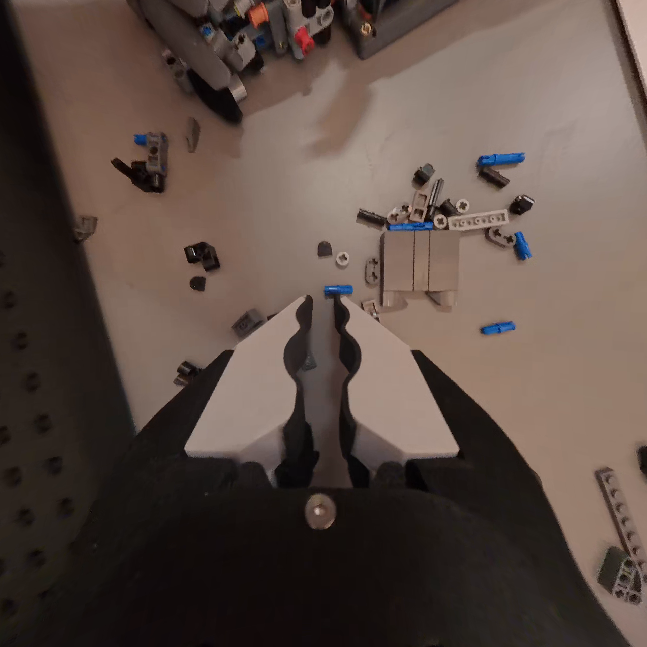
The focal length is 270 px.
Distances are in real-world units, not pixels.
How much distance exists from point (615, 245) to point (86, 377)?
29.7 centimetres

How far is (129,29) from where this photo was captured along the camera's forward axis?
0.157 metres

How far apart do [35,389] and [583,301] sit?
0.296 metres

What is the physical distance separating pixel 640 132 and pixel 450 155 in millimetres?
104

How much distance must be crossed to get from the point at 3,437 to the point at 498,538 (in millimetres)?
215

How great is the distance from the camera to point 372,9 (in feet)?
0.451

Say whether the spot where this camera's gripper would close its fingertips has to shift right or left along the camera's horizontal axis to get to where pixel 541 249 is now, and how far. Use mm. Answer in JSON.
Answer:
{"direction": "right", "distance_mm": 122}

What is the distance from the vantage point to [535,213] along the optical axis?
15.3 centimetres

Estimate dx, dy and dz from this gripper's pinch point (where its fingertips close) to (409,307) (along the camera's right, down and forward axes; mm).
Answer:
(49, 6, 2)

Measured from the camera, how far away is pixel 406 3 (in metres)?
0.139

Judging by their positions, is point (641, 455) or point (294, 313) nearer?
point (294, 313)

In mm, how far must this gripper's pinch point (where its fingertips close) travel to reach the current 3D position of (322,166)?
75

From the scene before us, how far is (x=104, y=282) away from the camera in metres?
0.159

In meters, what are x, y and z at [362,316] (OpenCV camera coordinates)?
(0.016, -0.003, 0.112)

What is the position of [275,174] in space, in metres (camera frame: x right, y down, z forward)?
(-0.028, -0.086, 0.157)

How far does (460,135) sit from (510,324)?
4.31 inches

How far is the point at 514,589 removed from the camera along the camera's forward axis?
0.041 metres

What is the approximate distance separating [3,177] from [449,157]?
238 mm

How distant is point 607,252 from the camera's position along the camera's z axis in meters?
0.151

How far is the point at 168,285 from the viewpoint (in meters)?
0.158

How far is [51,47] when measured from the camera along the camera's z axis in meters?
0.158

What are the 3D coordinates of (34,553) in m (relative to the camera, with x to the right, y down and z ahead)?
(-0.146, 0.117, 0.138)

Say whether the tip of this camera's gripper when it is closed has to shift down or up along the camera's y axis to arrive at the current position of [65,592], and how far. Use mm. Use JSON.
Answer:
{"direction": "down", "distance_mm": 57}

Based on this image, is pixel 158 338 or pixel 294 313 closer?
pixel 294 313
